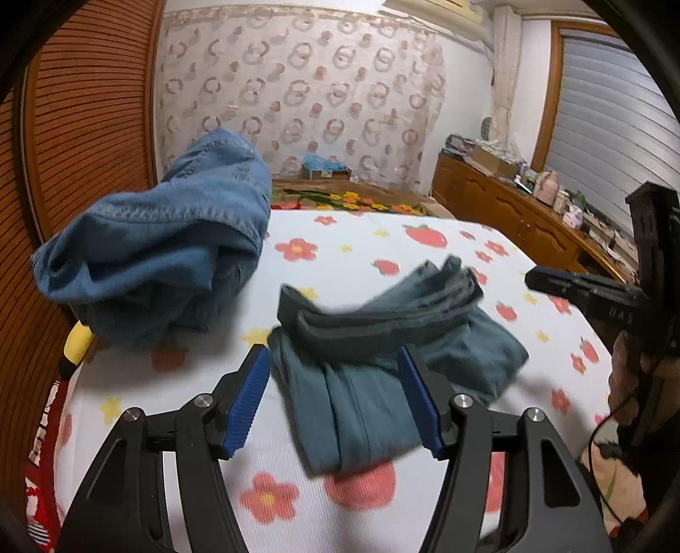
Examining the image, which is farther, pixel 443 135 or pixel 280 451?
pixel 443 135

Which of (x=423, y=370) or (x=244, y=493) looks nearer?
(x=423, y=370)

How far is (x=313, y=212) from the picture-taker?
0.425 meters

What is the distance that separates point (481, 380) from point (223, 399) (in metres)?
0.180

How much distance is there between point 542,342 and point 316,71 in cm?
201.9

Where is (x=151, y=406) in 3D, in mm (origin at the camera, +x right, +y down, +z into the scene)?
(-134, 88, 145)

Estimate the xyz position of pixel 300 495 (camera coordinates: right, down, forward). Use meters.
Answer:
(-0.020, 0.125, 0.121)

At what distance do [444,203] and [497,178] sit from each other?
1.898ft

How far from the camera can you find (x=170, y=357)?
0.182 meters

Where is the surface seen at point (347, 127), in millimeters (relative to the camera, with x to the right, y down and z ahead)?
(106, -1199, 1727)

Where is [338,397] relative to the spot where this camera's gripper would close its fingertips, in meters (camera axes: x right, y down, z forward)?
(0.003, 0.031, 0.019)

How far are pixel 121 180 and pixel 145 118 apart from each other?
0.311 m

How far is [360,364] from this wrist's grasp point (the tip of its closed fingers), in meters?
0.050

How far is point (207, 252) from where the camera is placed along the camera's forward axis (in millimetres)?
154

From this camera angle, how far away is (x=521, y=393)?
0.618 ft

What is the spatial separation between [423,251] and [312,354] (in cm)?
25.9

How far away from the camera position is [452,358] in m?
0.181

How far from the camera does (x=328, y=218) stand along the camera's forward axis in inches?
16.22

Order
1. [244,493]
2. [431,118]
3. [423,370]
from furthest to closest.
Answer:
[431,118] → [244,493] → [423,370]

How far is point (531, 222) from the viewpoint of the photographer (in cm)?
116.9

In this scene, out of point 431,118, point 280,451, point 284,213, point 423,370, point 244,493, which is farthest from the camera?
point 431,118

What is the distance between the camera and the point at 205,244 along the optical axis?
154 millimetres

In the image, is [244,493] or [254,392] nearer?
[254,392]

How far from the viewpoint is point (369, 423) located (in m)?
0.138

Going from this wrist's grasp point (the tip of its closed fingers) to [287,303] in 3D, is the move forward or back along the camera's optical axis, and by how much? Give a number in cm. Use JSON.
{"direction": "forward", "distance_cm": 4.6}

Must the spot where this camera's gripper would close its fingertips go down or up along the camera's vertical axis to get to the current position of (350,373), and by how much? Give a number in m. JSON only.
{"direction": "down", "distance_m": 0.021}

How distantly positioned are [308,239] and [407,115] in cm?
195.1
